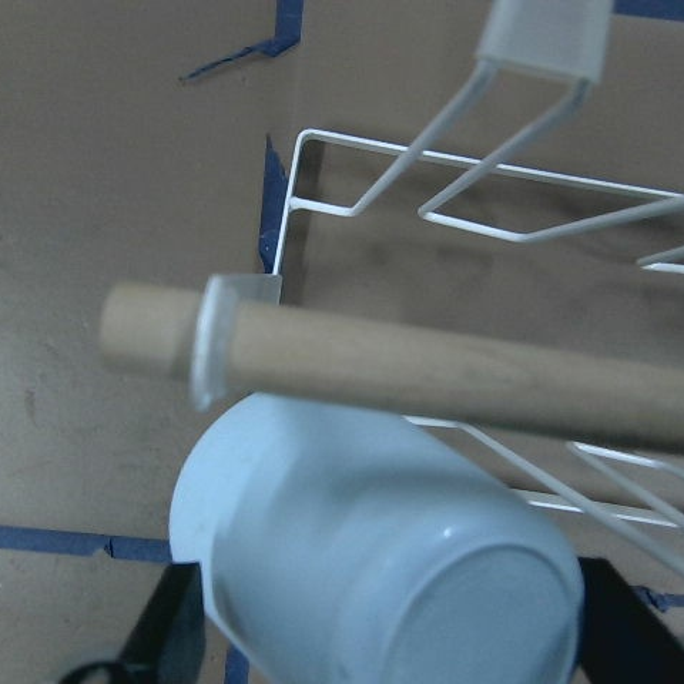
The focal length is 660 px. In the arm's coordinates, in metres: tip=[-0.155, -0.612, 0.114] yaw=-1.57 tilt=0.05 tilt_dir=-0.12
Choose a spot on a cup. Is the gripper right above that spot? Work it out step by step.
Cup: pixel (374, 555)
Where the gripper would land: (363, 471)
Error right in the picture ~ -0.005 m
Error up in the picture ~ 0.026 m (measured parallel to the ground, though from here the point appears below the landing spot)
Picture right, in the arm's axes = (cos(yaw), sin(yaw)) = (cos(-1.57), sin(-1.57)) = (0.001, -1.000)
Picture up, in the arm's axes = (-sin(yaw), cos(yaw)) = (1.000, 0.001)
Move = error right * picture right + error up * picture up = -0.005 * (0.001, -1.000) + 0.026 * (1.000, 0.001) = (0.026, 0.005) m
Target = tip + move = (-0.155, -0.612) + (0.026, 0.005) = (-0.129, -0.607) m
Distance to move = sqrt(0.026**2 + 0.005**2) = 0.026 m
Lined up (within 0.02 m)? 0.026 >= 0.02, so no
